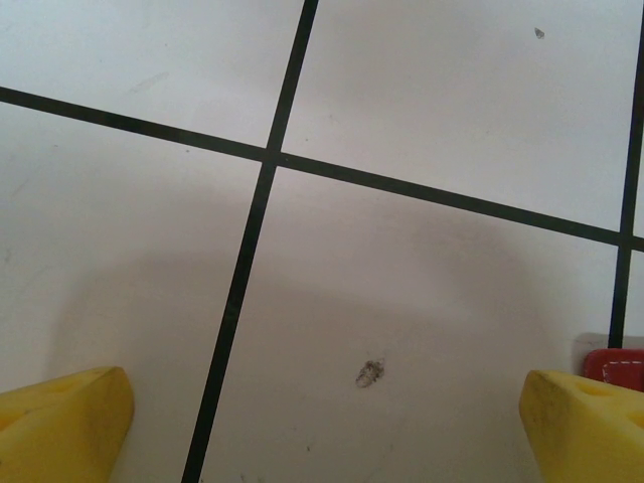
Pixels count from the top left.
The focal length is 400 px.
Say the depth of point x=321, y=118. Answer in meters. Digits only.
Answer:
0.108
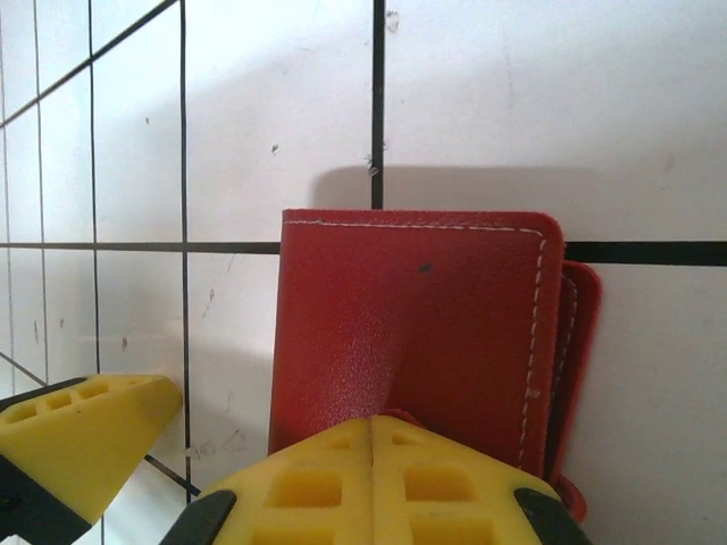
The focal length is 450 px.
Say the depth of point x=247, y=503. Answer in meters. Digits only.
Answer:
0.061
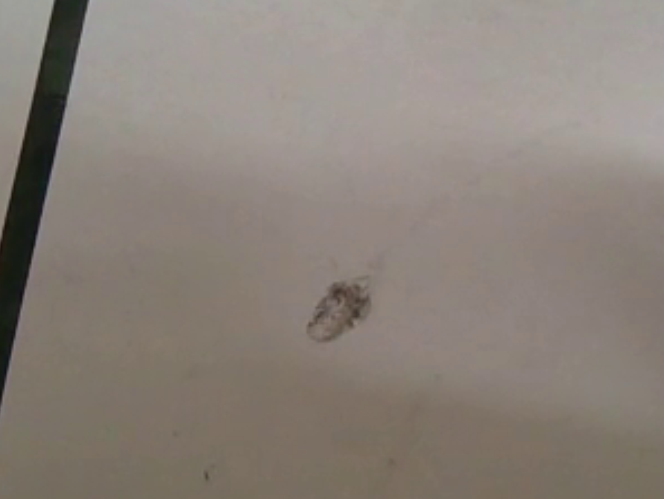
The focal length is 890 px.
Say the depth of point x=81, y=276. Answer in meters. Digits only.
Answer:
0.101
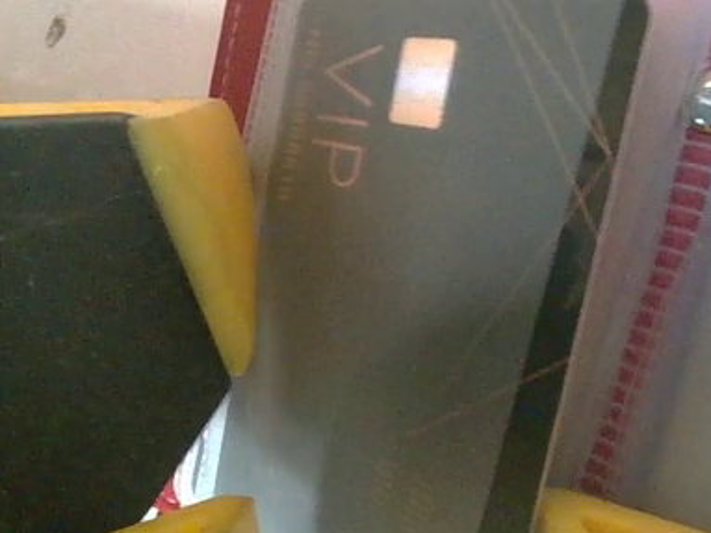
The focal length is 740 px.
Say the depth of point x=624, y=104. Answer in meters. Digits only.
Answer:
0.075
